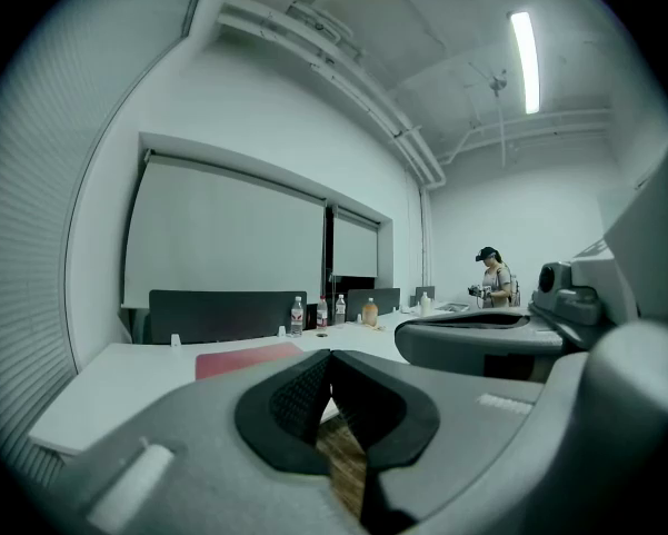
**Question:** How far is pixel (x=417, y=194) from where the picture was taken? I need it in centimeters. Number only.
**Answer:** 259

**Question:** What is the distance between the camera and pixel (x=215, y=359)? I need it in centimeters. Number only.
**Answer:** 53

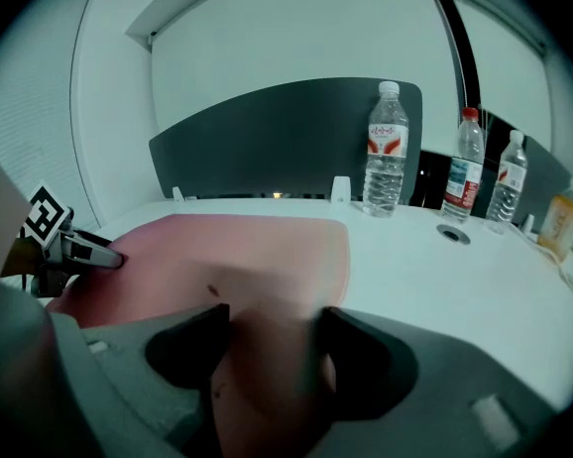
**Question:** How far is pixel (x=341, y=120) from where the picture was taken? I need it in centimeters. Number only.
**Answer:** 24

**Question:** What is the distance between the camera and pixel (x=361, y=286)? I need it in centimeters. Number only.
**Answer:** 13

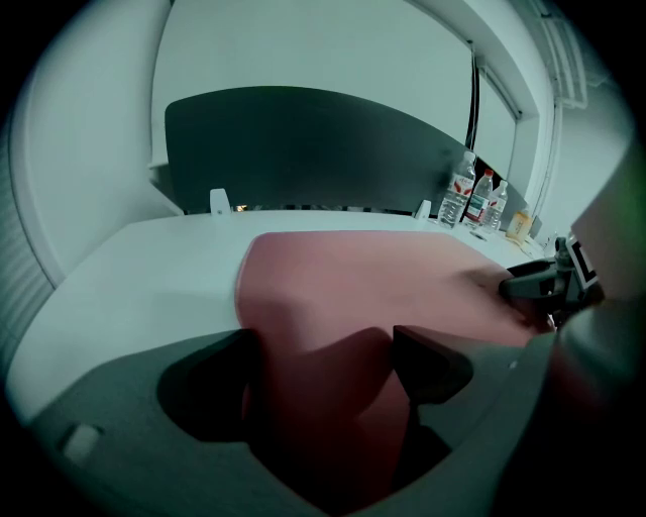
**Question:** How far is pixel (x=354, y=163) from where the picture was taken? I need it in centimeters. Number only.
**Answer:** 30

**Question:** What is the distance between the camera and pixel (x=228, y=271)? I need it in centimeters. Number only.
**Answer:** 16

